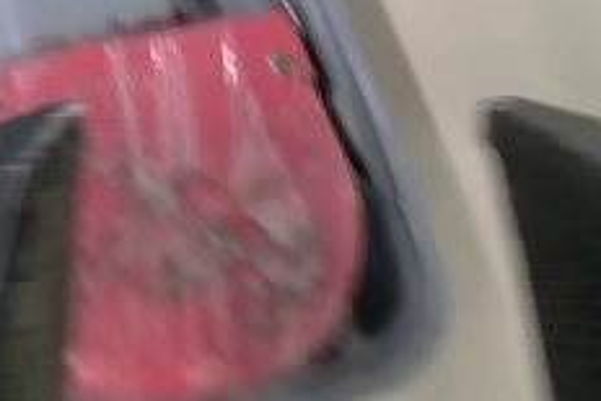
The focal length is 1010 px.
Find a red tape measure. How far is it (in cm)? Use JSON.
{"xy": [159, 218], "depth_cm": 14.9}
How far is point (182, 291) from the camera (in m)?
0.147
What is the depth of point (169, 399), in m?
0.142
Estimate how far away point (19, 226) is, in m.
0.072
